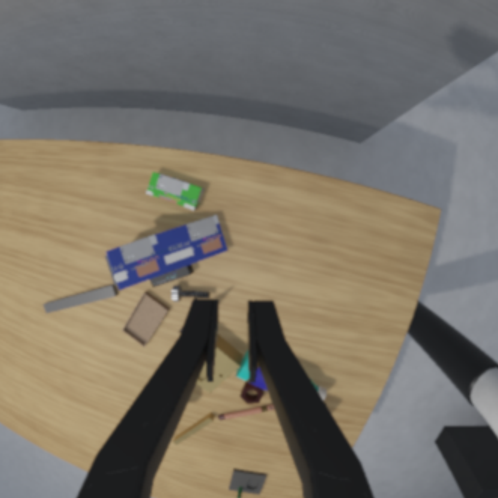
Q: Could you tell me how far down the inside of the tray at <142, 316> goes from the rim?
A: approximately 10 mm
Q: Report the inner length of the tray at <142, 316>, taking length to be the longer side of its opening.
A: approximately 76 mm
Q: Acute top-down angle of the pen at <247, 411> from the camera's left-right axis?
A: approximately 20 deg
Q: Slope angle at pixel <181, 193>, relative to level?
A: approximately 0 deg
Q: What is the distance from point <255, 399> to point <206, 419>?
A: approximately 93 mm
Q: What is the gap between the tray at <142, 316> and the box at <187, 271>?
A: approximately 19 mm
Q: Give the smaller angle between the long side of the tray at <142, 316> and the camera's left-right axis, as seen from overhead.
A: approximately 55 deg
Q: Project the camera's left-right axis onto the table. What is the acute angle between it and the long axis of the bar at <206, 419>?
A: approximately 46 deg
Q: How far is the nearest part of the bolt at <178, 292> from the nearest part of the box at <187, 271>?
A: approximately 7 mm
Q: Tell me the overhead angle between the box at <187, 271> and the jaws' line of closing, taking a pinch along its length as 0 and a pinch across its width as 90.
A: approximately 22 deg
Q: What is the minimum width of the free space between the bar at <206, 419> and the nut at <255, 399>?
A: approximately 70 mm
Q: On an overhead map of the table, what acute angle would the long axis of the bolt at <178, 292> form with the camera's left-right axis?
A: approximately 0 deg
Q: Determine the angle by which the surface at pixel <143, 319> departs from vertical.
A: approximately 89 deg
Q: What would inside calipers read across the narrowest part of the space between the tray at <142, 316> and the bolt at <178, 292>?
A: approximately 20 mm
